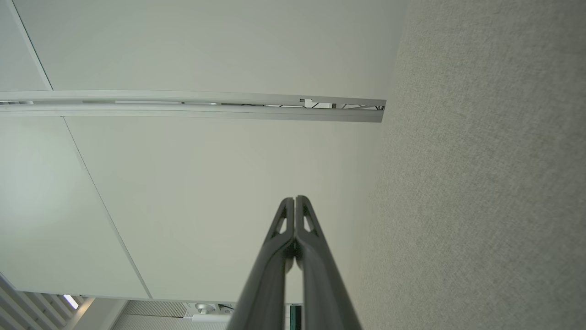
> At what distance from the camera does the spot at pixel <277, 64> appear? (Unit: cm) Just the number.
60.5
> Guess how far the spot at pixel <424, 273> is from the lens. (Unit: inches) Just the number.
8.2
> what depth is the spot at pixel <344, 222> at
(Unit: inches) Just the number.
32.9
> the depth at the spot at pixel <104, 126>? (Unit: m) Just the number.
0.689
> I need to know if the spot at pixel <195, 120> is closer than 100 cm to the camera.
yes
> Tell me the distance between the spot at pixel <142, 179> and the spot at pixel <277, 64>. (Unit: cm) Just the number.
59.1
